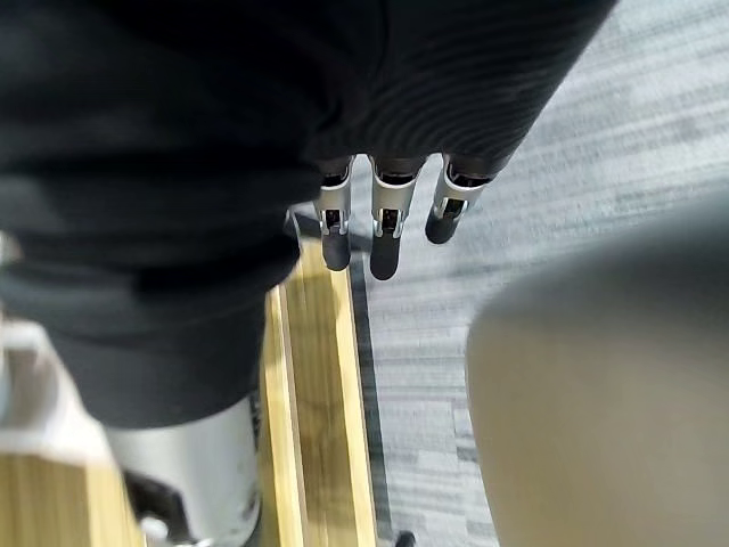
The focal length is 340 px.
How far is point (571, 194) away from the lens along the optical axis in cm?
49.5

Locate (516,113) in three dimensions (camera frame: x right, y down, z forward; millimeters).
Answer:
(31, -33, 65)

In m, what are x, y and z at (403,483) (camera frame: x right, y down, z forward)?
(0.087, 0.351, 0.614)

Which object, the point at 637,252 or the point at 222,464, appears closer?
the point at 222,464

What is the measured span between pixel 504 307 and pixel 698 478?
9.7 centimetres

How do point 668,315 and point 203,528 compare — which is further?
point 668,315

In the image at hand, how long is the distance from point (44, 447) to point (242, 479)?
27.1 centimetres

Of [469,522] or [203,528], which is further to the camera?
[469,522]

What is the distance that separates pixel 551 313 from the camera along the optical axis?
0.445 ft

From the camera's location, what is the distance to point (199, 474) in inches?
2.45

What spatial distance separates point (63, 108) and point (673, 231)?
0.566 ft

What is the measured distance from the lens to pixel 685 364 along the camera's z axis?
0.475ft

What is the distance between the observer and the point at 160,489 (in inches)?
2.37

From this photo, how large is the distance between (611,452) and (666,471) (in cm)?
2.0

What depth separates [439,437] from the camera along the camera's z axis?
58.4 cm

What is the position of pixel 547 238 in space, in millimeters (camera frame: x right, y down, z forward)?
(284, -72, 508)

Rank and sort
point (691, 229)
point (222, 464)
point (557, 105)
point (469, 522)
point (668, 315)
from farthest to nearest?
point (469, 522) > point (557, 105) > point (668, 315) > point (691, 229) > point (222, 464)

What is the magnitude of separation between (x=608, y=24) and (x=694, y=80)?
137 mm

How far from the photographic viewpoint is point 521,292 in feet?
0.50

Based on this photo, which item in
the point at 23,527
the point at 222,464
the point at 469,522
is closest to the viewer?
the point at 222,464

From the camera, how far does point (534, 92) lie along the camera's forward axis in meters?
0.06

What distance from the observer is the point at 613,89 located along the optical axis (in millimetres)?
473

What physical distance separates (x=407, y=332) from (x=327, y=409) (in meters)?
0.19
